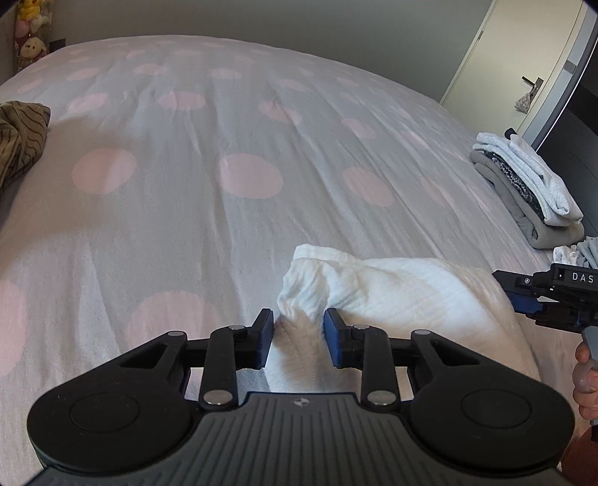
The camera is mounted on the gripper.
Operator: For the spot at (425, 218) and the spot at (501, 76), which is farther from the camera?
Robot: the spot at (501, 76)
Operator: What depth would a depth sensor at the camera report for the spot at (107, 261)? A rough figure will do.
Robot: 163 mm
Operator: Distance of the spot at (497, 159) from the lens? A rough figure will do.
Robot: 515 mm
